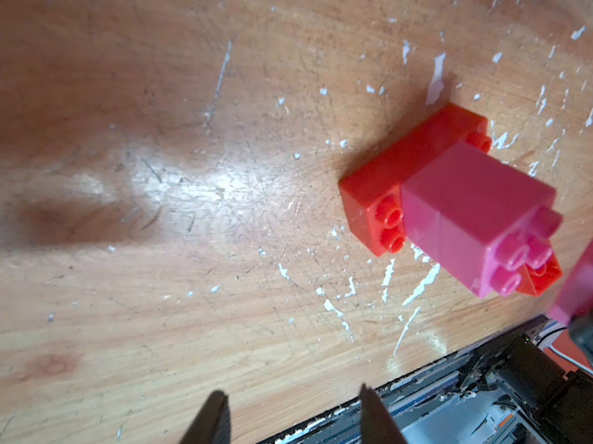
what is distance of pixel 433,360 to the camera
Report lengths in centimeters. I'd estimate 33.8 cm.
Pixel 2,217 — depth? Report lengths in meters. Pixel 2,217 sits about 0.083 m away.
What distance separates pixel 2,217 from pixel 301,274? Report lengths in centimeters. The distance is about 11.0 cm.
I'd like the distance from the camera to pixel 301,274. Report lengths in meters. Somewhere near 0.160 m.
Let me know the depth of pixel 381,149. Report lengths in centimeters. I'd say 14.3 cm.
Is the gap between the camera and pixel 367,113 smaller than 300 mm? yes
